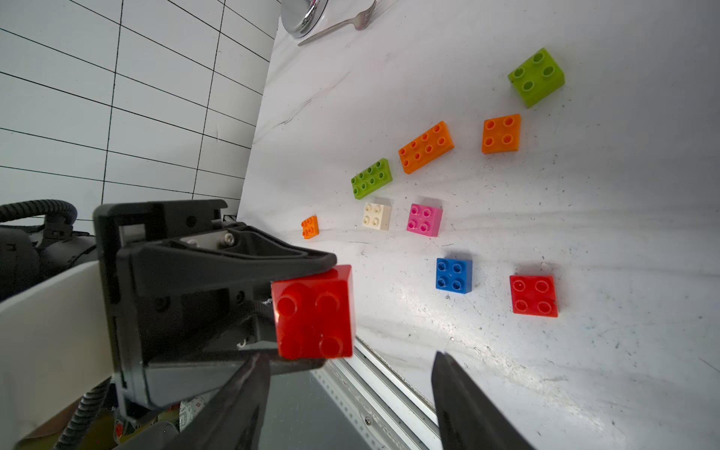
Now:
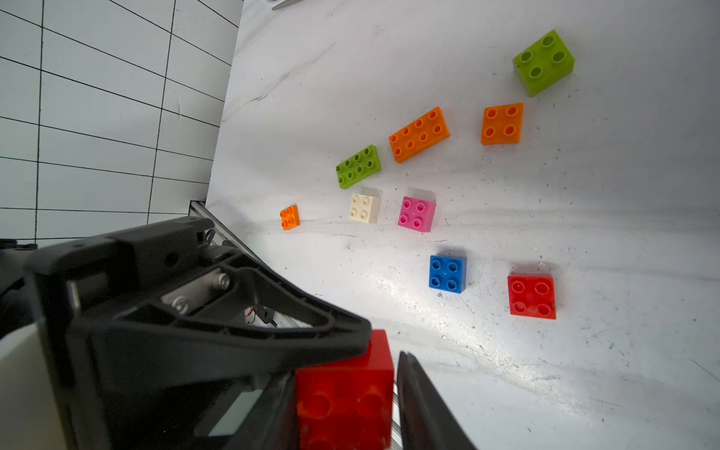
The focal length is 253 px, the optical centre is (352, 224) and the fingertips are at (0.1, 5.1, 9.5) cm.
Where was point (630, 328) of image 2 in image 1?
[635, 326]
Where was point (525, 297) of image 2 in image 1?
[526, 295]
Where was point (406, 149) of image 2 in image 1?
[414, 161]
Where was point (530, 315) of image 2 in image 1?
[532, 313]
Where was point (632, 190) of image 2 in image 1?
[627, 191]
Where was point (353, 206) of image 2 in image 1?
[365, 214]
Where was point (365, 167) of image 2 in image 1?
[377, 179]
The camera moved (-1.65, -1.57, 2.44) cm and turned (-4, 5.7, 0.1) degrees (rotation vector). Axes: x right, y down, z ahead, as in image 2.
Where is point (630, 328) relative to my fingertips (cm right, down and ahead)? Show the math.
In image 1: (635, 326)
Lens distortion: small
With the camera's turn undone = (635, 326) rotated by (4, -5.7, -0.1) degrees = (578, 297)
Disparity in x = 578 - 630 = -52 px
Pixels from centre = 578 - 352 = 226 px
Depth = (focal length * move right - pixels from centre * move ahead) / disparity = (253 * (-1.65) - 226 * 2.44) / (-52) = (-417.45 - 551.44) / (-52) = -968.89 / (-52) = 18.6 cm
Right of the camera ~ 20.6 cm
Down from the camera ~ 7.1 cm
Offset = (right, down, depth) - fingertips = (20.6, 7.1, 18.6) - (0.1, 5.1, 9.5) = (20.5, 2.0, 9.1) cm
Between the fingers? no
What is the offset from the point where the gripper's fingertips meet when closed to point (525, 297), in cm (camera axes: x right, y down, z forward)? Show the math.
In image 1: (526, 295)
Lens distortion: small
With the camera's turn undone = (526, 295) rotated by (4, -5.7, -0.1) degrees = (489, 272)
Disparity in x = 489 - 525 = -36 px
Pixels from centre = 489 - 352 = 137 px
Depth = (focal length * move right - pixels from centre * move ahead) / disparity = (253 * (-1.65) - 137 * 2.44) / (-36) = (-417.45 - 334.28) / (-36) = -751.73 / (-36) = 20.9 cm
Right of the camera ~ 14.4 cm
Down from the camera ~ 5.6 cm
Offset = (right, down, depth) - fingertips = (14.4, 5.6, 20.9) - (0.1, 5.1, 9.5) = (14.3, 0.5, 11.4) cm
Between the fingers? no
